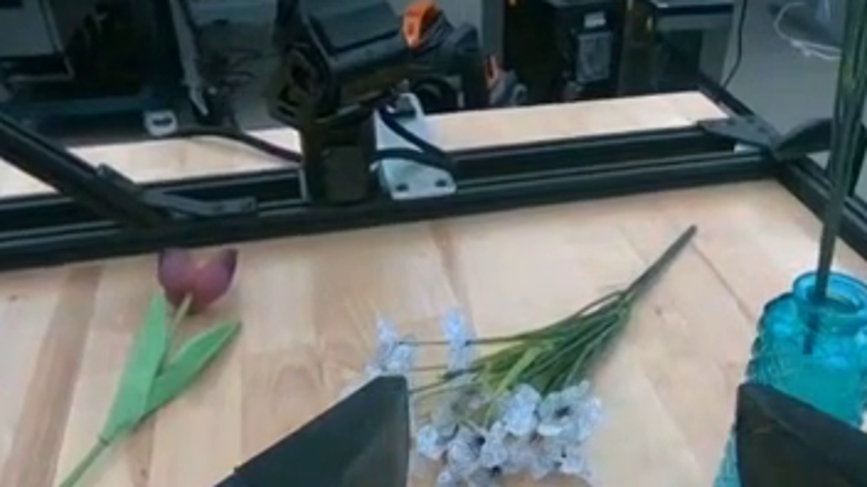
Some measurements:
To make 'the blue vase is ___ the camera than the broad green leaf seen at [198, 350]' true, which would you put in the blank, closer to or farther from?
closer to
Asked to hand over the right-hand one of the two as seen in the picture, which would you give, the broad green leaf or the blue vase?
the blue vase
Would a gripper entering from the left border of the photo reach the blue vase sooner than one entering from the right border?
no
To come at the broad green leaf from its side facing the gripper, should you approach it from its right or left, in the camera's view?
right
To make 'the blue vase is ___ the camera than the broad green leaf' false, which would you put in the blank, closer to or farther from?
farther from
